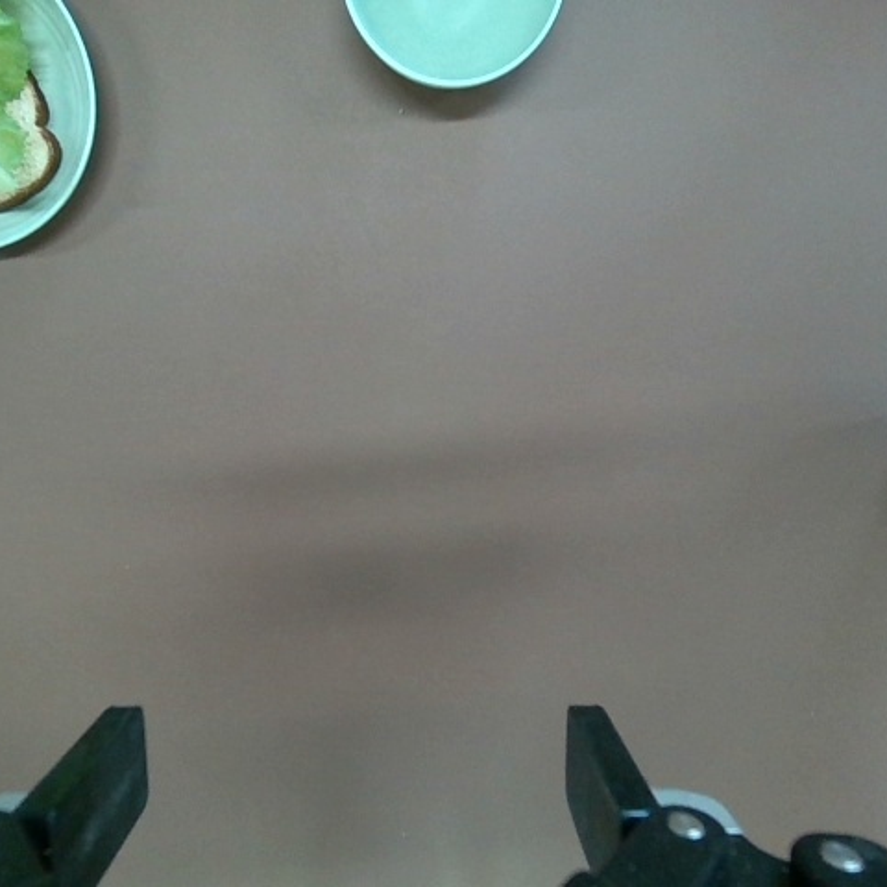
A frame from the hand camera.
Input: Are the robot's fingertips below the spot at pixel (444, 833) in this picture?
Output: no
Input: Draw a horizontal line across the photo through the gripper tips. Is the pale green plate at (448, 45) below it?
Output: no
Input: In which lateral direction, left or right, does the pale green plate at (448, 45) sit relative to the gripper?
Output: right
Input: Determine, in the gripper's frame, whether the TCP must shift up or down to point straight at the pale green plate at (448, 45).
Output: up
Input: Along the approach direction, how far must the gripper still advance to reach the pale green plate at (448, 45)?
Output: 32.5 centimetres
